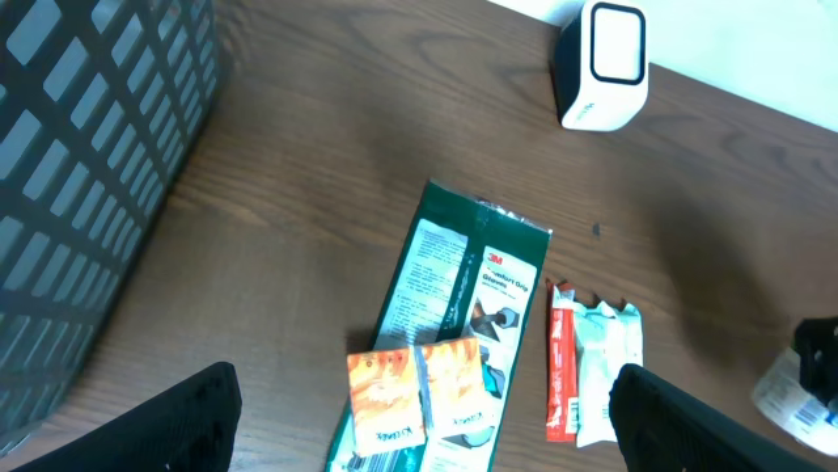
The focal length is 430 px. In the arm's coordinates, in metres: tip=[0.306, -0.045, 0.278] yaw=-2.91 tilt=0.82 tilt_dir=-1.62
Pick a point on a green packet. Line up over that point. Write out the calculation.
Green packet: pixel (461, 293)
Going straight down, the gripper lands at: (323, 380)
Offset right in the picture ≈ 0.121 m
Offset up in the picture ≈ 0.079 m
Picture right, in the arm's axes = (cos(yaw), sin(yaw)) = (cos(-2.91), sin(-2.91)) = (-0.973, -0.230)
Picture up, in the arm's axes = (-sin(yaw), cos(yaw)) = (0.230, -0.973)
Move = offset right × picture right + offset up × picture up = 0.121 × (-0.973, -0.230) + 0.079 × (0.230, -0.973) = (-0.100, -0.105) m
Goal = tip + move = (0.306, -0.045) + (-0.100, -0.105) = (0.206, -0.150) m
Length of the move = √((-0.100)² + (-0.105)²) = 0.145 m
Lined up before the move (within 0.02 m)? 0.145 ≥ 0.02, so no
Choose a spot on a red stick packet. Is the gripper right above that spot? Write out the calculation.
Red stick packet: pixel (563, 401)
Going straight down, the gripper lands at: (323, 380)
Offset right in the picture ≈ 0.222 m
Offset up in the picture ≈ -0.017 m
Picture right, in the arm's axes = (cos(yaw), sin(yaw)) = (cos(-2.91), sin(-2.91)) = (-0.973, -0.230)
Picture up, in the arm's axes = (-sin(yaw), cos(yaw)) = (0.230, -0.973)
Move = offset right × picture right + offset up × picture up = 0.222 × (-0.973, -0.230) + (-0.017) × (0.230, -0.973) = (-0.220, -0.035) m
Goal = tip + move = (0.306, -0.045) + (-0.220, -0.035) = (0.086, -0.080) m
Length of the move = √((-0.220)² + (-0.035)²) = 0.223 m
Lined up (within 0.02 m)? 0.223 ≥ 0.02, so no
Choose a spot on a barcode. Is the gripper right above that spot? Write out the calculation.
Barcode: pixel (571, 428)
Going straight down, the gripper lands at: (323, 380)
Offset right in the picture ≈ 0.230 m
Offset up in the picture ≈ -0.041 m
Picture right, in the arm's axes = (cos(yaw), sin(yaw)) = (cos(-2.91), sin(-2.91)) = (-0.973, -0.230)
Picture up, in the arm's axes = (-sin(yaw), cos(yaw)) = (0.230, -0.973)
Move = offset right × picture right + offset up × picture up = 0.230 × (-0.973, -0.230) + (-0.041) × (0.230, -0.973) = (-0.233, -0.013) m
Goal = tip + move = (0.306, -0.045) + (-0.233, -0.013) = (0.073, -0.058) m
Length of the move = √((-0.233)² + (-0.013)²) = 0.233 m
Lined up (within 0.02 m)? 0.233 ≥ 0.02, so no
